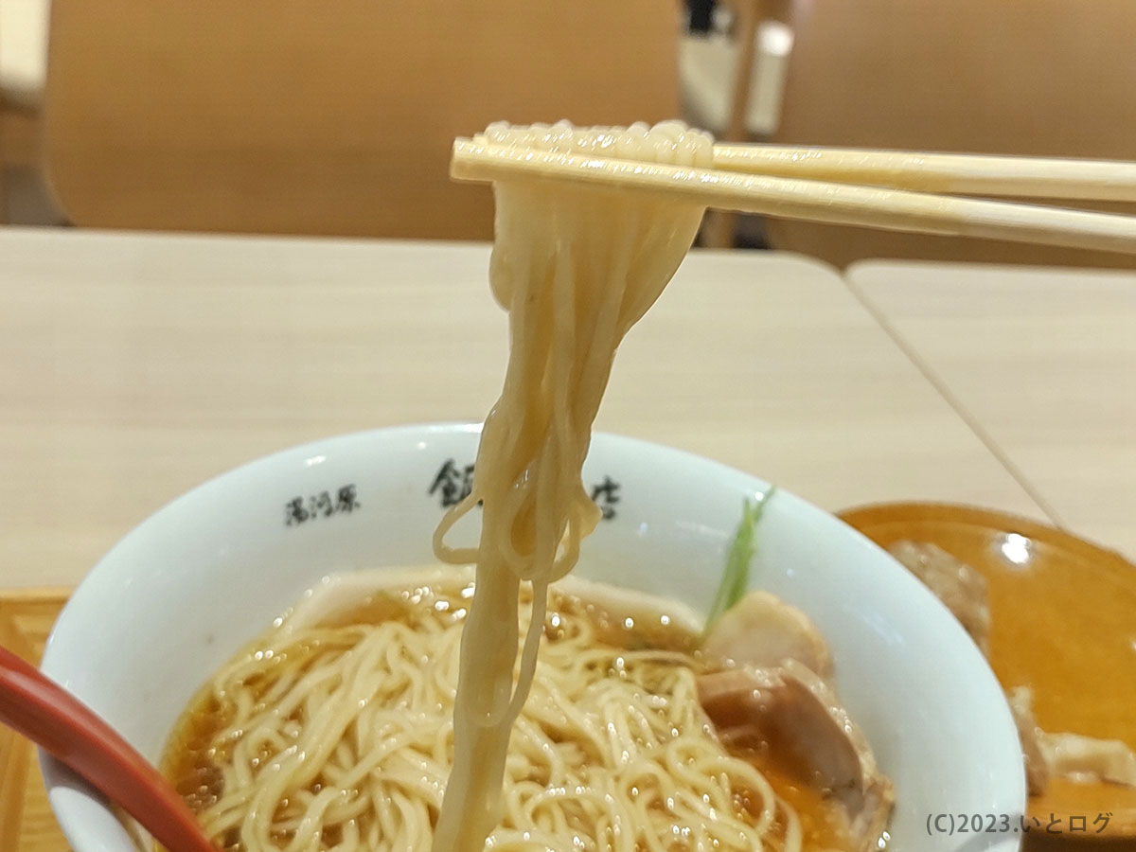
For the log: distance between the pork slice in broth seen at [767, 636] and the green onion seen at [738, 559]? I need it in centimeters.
2.0cm.
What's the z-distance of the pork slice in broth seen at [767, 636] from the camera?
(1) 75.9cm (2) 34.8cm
2
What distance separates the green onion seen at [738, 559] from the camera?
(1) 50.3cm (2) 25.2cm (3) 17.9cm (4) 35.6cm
4
